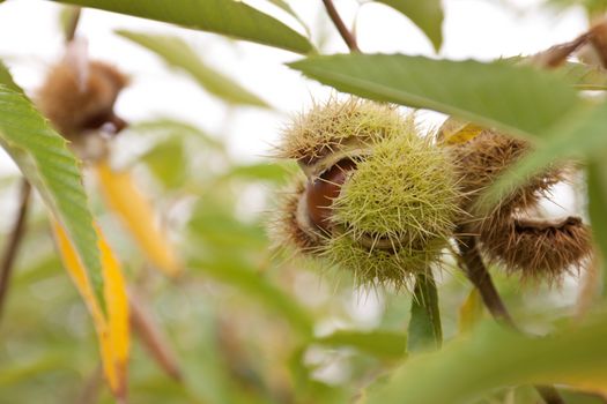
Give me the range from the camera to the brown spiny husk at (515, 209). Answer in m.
approx. 0.462 m

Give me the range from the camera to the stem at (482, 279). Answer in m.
approx. 0.467 m

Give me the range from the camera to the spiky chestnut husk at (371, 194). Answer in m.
approx. 0.455 m

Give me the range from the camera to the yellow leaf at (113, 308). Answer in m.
approx. 0.542 m

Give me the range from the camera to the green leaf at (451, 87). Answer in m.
approx. 0.374 m

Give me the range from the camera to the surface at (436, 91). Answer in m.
approx. 0.380 m

